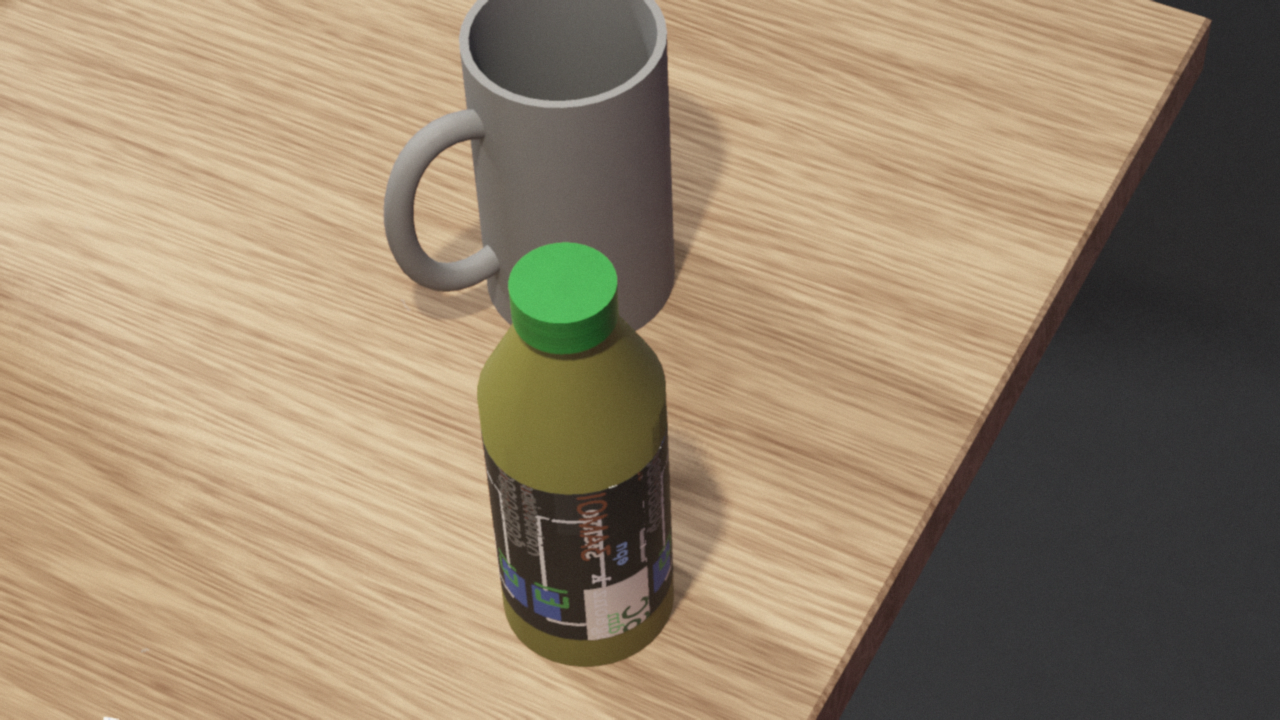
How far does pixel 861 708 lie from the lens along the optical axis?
1.821m

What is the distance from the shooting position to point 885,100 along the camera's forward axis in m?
0.957

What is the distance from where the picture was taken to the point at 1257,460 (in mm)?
1954

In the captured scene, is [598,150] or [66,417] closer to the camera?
[598,150]

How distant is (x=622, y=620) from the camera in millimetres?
781

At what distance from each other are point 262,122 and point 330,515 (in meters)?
0.191

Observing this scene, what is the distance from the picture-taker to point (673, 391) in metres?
0.868

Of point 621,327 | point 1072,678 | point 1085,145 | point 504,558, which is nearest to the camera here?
point 621,327

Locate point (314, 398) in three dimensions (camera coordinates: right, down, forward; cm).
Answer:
(-11.1, 1.3, 87.1)

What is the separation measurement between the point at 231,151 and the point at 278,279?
2.74 inches

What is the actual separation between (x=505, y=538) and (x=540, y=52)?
0.186 meters

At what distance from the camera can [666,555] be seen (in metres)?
0.781

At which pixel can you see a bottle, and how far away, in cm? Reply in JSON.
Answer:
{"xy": [577, 464], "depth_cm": 71.8}

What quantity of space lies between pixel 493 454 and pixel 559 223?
0.411 feet

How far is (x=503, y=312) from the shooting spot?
88.9 centimetres

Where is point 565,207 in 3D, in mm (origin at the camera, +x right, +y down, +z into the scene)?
(-24, -50, 830)

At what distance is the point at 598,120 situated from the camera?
2.633ft

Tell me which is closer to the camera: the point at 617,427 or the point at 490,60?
the point at 617,427
